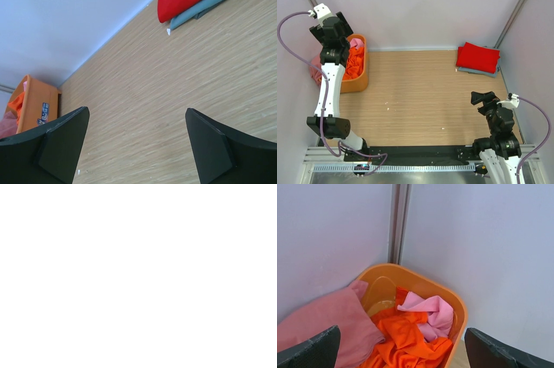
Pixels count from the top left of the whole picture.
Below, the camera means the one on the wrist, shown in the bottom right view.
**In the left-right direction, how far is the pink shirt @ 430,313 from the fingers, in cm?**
Right: 6.2 cm

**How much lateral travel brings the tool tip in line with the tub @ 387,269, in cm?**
Left: 5.1 cm

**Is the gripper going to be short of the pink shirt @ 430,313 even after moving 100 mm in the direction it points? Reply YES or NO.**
YES

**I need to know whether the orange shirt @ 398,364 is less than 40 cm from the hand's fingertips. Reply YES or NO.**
YES

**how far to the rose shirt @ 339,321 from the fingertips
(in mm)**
About 325 mm

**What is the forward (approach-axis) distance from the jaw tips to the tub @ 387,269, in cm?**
About 34.8 cm

